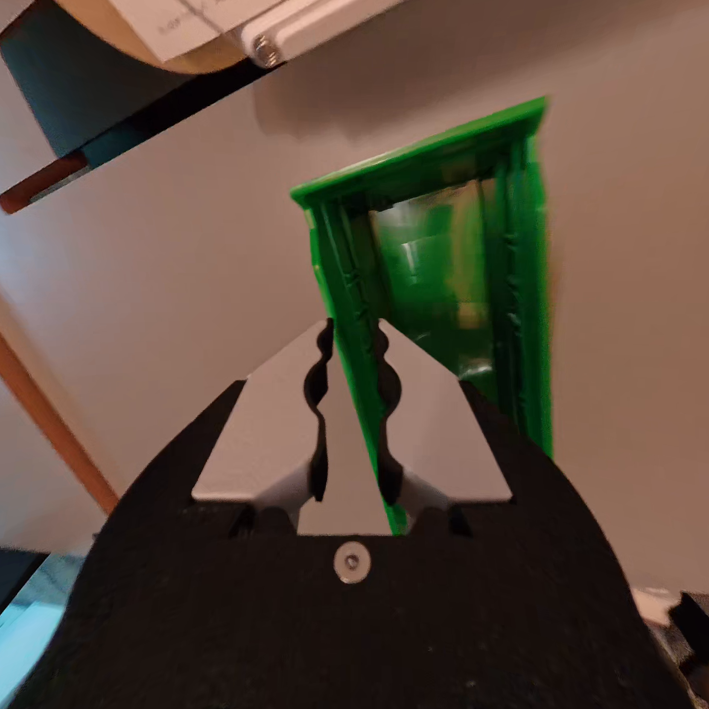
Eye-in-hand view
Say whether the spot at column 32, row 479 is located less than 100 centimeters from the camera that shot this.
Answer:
yes
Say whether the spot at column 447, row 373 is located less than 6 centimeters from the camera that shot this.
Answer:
no
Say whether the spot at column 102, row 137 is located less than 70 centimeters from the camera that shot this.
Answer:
yes
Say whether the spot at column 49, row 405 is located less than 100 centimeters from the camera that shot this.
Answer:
yes
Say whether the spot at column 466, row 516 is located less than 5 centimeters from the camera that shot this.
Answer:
no
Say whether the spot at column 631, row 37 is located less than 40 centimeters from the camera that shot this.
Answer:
yes
